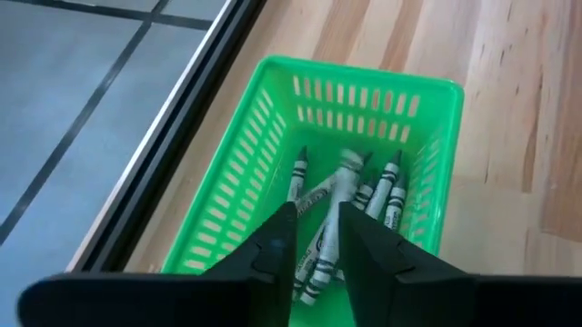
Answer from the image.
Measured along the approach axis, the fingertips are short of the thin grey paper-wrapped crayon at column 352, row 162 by 84 millimeters.
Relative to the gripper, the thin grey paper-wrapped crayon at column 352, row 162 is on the right.
